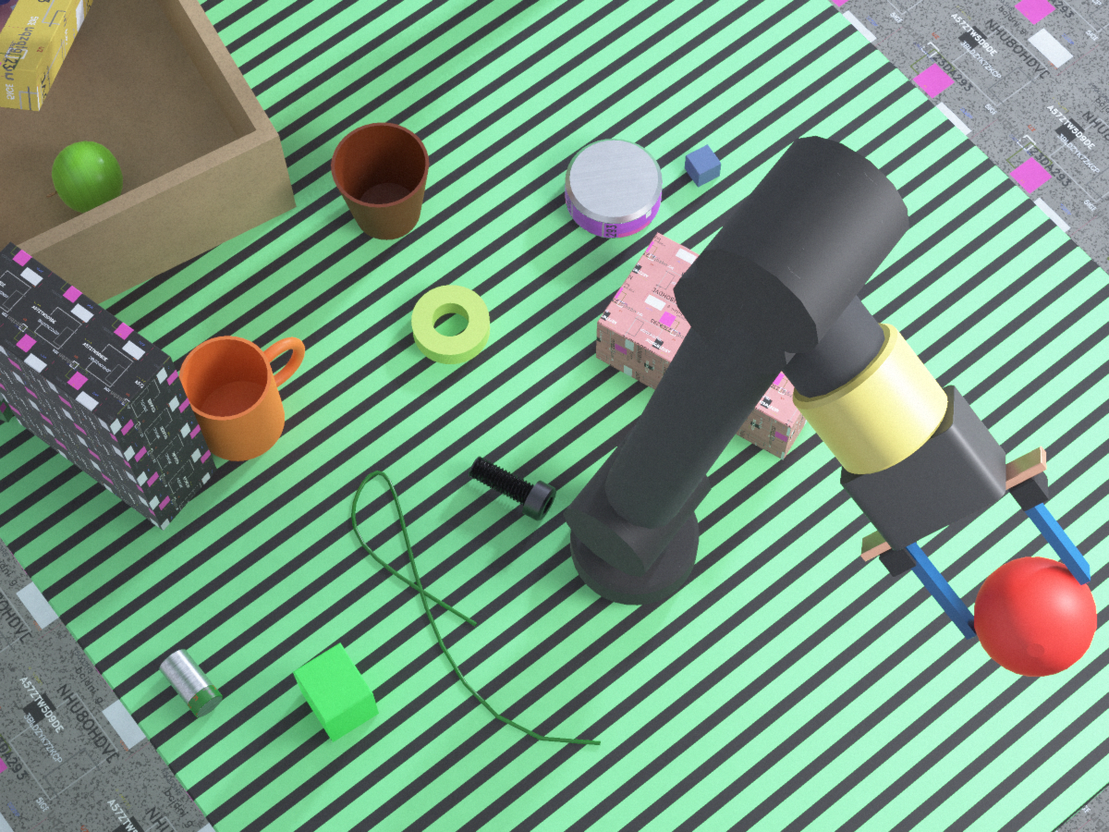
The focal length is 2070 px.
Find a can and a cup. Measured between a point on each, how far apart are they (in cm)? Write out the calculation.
Can: pixel (613, 188), depth ≈ 179.9 cm
Cup: pixel (382, 177), depth ≈ 183.2 cm
Offset across the image ≈ 20.4 cm
Depth offset = 183.2 - 179.9 = 3.3 cm
Distance = √(offset across the image² + depth offset²) = √(20.4² + 3.3²) = 20.7 cm
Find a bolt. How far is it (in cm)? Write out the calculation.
Location: (515, 488)
Opposite edges: (471, 467), (550, 506)
Apparent size = √((550 - 471)² + (506 - 467)²) = 88 px
True size ≈ 7.4 cm
Distance = focal length · true size / apparent size = 2070 · 7.4 / 88 = 174.1 cm
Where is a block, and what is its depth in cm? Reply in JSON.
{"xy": [702, 165], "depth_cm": 182.1}
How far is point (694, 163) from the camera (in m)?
1.82
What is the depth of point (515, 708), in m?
1.65
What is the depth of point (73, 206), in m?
1.79
